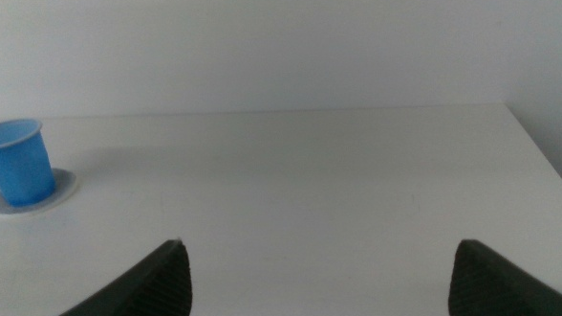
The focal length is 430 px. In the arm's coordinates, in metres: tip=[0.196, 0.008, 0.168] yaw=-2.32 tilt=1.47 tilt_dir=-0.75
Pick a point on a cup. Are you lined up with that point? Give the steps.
Cup: at (23, 177)
Where the gripper would land if it went straight down: below the image
Offset right in the image ≈ -0.299 m
Offset up in the image ≈ 0.300 m
Image right, in the arm's axes = (cos(yaw), sin(yaw)) = (cos(-2.32), sin(-2.32)) = (-0.681, -0.732)
Image up, in the arm's axes = (-sin(yaw), cos(yaw)) = (0.732, -0.681)
Move = offset right × image right + offset up × image up = -0.299 × (-0.681, -0.732) + 0.300 × (0.732, -0.681) = (0.423, 0.015) m
New position = tip + move = (0.196, 0.008) + (0.423, 0.015) = (0.619, 0.023) m
Distance to move = √(0.423² + 0.015²) = 0.423 m
Lined up (within 0.02 m)? 0.423 ≥ 0.02, so no
